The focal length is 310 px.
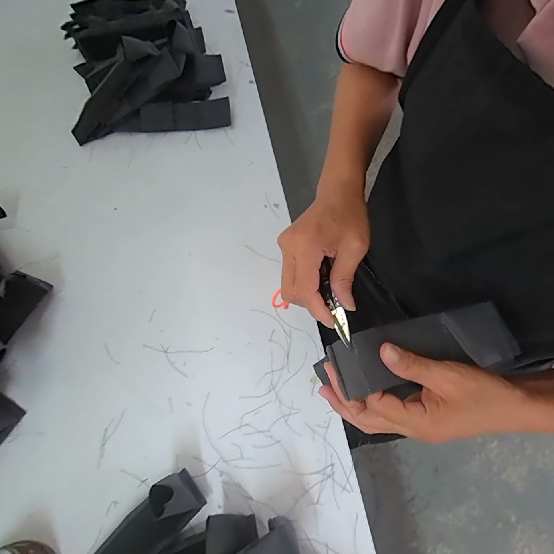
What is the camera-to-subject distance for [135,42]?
46.7 cm

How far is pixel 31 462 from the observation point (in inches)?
13.90

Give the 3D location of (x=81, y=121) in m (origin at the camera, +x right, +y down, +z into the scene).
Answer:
(-0.325, -0.258, 0.512)

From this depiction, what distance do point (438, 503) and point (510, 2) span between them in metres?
1.25

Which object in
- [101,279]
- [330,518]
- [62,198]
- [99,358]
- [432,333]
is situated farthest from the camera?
[62,198]

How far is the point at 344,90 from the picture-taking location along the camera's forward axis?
1.055 ft

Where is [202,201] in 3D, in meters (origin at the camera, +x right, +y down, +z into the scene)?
(-0.116, -0.118, 0.482)

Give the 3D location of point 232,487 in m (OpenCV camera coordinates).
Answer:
(-0.049, 0.231, 0.338)

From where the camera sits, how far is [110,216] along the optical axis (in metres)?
0.48

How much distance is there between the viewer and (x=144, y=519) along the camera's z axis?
1.018ft

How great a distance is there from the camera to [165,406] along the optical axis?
0.37 metres

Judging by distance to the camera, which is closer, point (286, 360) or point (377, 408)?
point (377, 408)

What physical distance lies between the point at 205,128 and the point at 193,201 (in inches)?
5.30

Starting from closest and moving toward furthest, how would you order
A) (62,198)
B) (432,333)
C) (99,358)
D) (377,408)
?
(377,408), (432,333), (99,358), (62,198)

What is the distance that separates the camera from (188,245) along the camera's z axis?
1.476ft

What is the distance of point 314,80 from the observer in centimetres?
168.7

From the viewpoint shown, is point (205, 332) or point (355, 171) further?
point (205, 332)

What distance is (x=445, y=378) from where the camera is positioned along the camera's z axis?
0.22 meters

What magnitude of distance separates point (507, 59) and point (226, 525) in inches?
16.32

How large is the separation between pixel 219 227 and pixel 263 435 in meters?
0.29

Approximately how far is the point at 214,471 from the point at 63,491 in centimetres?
17.1

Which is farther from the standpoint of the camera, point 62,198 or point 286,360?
point 62,198

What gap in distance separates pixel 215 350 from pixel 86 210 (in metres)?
0.31
